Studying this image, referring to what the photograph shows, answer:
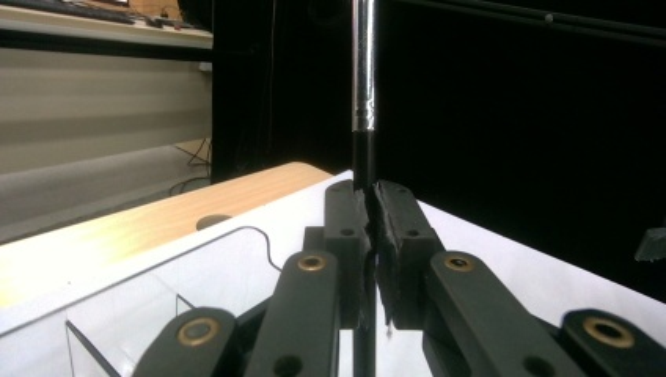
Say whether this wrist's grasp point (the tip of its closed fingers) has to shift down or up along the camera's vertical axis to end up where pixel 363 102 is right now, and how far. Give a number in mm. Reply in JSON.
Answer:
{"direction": "up", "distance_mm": 31}

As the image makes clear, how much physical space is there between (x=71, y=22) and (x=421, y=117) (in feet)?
3.87

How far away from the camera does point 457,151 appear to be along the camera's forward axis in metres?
1.09

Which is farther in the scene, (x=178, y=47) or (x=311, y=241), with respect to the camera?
(x=178, y=47)

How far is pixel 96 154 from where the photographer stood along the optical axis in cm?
134.6

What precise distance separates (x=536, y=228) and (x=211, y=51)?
1.17m

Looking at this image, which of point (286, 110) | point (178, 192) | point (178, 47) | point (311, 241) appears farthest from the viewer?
point (178, 192)

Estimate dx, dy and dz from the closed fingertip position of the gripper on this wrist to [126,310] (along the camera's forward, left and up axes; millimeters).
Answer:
(14, 88, -39)

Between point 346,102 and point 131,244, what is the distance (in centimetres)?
105.6

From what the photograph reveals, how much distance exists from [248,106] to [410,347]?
1255 millimetres

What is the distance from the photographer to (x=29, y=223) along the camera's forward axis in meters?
1.26

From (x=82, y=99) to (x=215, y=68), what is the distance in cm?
51.0

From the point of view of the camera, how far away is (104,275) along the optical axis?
0.831 feet

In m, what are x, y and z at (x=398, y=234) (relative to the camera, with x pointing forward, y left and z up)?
(0.075, -0.014, -0.010)

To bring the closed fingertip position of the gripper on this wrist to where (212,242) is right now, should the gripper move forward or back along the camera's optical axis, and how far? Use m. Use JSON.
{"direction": "forward", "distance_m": 0.048}

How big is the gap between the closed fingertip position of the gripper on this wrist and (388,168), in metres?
1.16

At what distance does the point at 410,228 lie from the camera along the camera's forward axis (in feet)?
0.25

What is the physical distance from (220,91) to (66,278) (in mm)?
1082

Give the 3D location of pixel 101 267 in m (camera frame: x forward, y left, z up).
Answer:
(0.293, 0.201, -0.069)

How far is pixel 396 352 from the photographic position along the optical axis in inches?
9.89

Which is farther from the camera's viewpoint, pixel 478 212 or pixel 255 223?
pixel 478 212

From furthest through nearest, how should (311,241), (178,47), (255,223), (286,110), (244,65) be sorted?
(286,110), (244,65), (178,47), (255,223), (311,241)

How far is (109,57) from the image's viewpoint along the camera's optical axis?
1.25 m

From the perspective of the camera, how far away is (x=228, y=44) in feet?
3.91

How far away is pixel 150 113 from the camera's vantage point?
146.4 centimetres

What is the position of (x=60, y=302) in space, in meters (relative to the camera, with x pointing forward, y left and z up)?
(0.224, 0.181, -0.075)

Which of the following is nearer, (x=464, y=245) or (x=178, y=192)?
(x=464, y=245)
